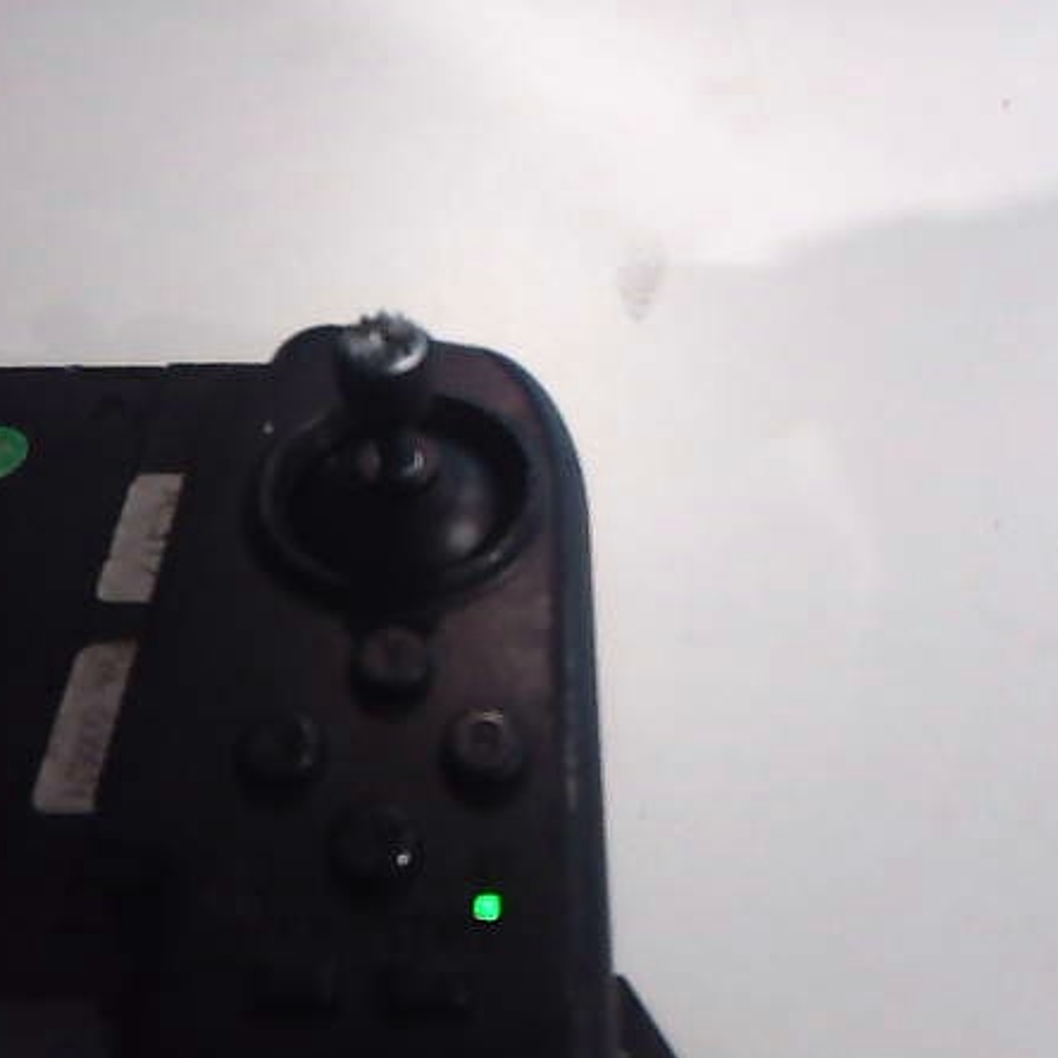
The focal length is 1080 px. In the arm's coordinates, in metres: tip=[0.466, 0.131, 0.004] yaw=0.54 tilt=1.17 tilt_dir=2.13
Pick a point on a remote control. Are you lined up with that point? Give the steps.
Remote control: pixel (165, 692)
Spot straight below the gripper: (377, 990)
Gap right in the image ≈ -0.018 m
Gap up in the image ≈ 0.020 m
Image right, in the arm's axes = (cos(yaw), sin(yaw)) = (cos(0.54), sin(0.54)) = (0.858, 0.514)
Image up, in the arm's axes = (-sin(yaw), cos(yaw)) = (-0.514, 0.858)
Move = gap right × image right + gap up × image up = -0.018 × (0.858, 0.514) + 0.020 × (-0.514, 0.858) = (-0.026, 0.008) m
Goal = tip + move = (0.466, 0.131) + (-0.026, 0.008) = (0.440, 0.139) m
Length of the move = √((-0.026)² + 0.008²) = 0.027 m
Lined up (within 0.02 m)? 0.027 ≥ 0.02, so no
